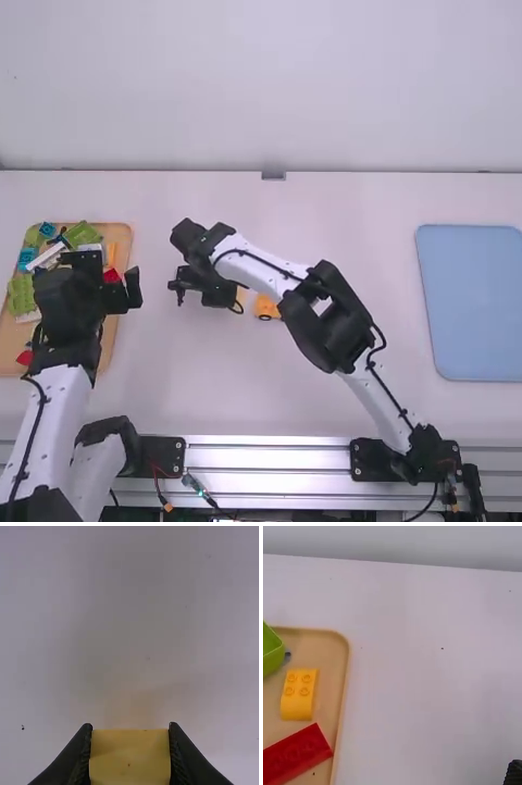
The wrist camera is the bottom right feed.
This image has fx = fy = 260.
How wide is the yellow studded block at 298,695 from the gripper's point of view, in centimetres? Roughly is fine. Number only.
3
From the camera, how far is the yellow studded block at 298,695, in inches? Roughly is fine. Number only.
11
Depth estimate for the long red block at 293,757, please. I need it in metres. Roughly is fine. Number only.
0.24
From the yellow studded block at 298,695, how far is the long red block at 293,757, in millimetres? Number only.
65
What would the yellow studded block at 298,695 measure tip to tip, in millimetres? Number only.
57
